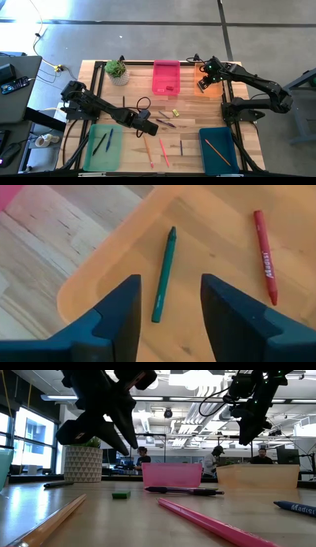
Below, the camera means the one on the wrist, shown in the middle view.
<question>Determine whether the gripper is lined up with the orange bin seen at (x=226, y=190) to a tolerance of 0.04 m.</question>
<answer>Nope</answer>
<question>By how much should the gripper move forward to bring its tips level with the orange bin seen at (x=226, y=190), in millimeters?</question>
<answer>Approximately 158 mm.</answer>
